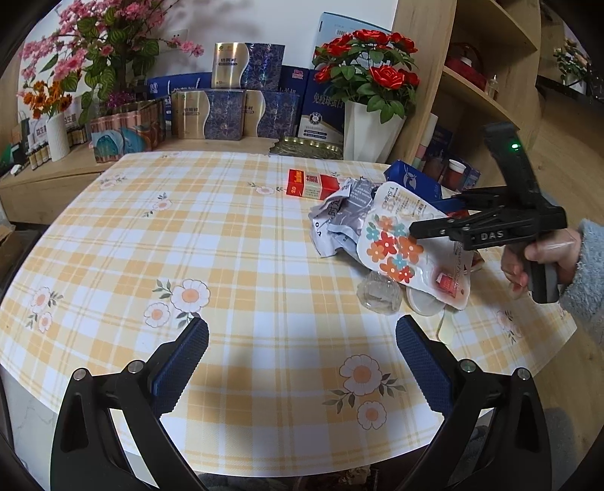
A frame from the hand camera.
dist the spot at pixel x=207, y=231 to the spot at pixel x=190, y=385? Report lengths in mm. 185 mm
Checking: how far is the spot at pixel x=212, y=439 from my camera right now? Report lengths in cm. 11.5 cm
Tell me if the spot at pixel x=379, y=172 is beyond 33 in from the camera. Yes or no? No
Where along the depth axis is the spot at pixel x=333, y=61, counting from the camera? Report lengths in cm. 44.4 cm
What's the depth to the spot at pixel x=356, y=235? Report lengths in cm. 23.9 cm
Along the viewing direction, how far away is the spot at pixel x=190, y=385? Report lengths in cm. 14.2 cm
